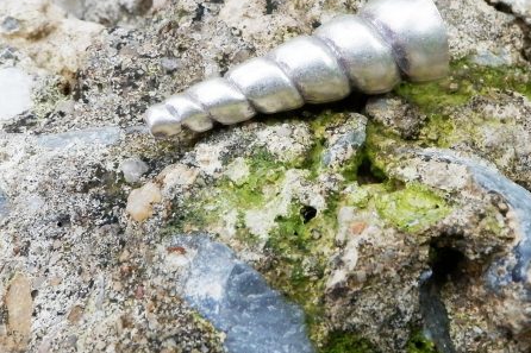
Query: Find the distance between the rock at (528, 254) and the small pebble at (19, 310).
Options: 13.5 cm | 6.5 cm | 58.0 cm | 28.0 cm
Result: 6.5 cm
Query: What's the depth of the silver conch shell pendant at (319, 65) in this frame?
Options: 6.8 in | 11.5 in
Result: 6.8 in
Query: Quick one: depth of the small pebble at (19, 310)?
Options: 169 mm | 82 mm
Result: 169 mm
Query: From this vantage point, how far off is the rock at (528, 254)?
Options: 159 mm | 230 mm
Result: 159 mm
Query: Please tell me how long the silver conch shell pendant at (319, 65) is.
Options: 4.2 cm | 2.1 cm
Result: 4.2 cm
